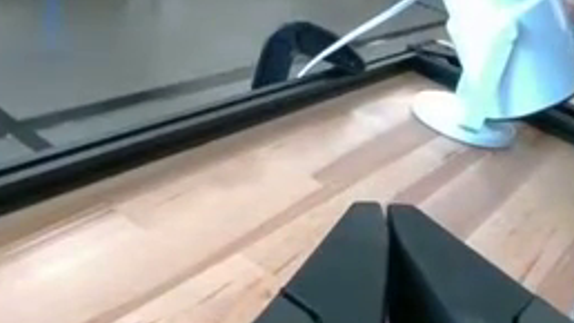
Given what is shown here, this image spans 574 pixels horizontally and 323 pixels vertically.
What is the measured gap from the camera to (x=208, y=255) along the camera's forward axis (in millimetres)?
403

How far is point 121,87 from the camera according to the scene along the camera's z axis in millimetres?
2645

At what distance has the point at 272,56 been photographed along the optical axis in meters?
0.71

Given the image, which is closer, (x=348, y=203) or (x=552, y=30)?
(x=348, y=203)

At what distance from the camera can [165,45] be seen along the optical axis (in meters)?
3.13

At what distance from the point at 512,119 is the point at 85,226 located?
40.0cm

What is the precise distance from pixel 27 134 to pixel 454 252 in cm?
225.3

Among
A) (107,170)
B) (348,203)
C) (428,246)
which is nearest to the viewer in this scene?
(428,246)

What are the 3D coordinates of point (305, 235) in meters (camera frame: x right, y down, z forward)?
(0.013, 0.045, 0.447)

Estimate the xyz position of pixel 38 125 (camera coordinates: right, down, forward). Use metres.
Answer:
(-0.757, -0.112, 2.254)

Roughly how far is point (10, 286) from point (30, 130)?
1.98 meters

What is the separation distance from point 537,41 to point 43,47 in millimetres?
2471

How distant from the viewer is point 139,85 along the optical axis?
2677 millimetres

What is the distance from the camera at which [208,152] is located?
0.51 meters

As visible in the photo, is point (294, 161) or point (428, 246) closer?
point (428, 246)

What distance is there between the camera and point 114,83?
2.65 meters

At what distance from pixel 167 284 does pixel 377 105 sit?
360mm

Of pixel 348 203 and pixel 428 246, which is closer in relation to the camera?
pixel 428 246

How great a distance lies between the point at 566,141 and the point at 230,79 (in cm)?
231.6

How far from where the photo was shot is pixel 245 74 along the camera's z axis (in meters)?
3.07

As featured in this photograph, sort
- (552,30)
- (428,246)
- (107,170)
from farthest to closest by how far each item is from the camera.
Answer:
(552,30) > (107,170) > (428,246)

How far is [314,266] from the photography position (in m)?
0.08

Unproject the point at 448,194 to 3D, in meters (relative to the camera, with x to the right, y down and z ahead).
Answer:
(0.124, 0.025, 0.546)
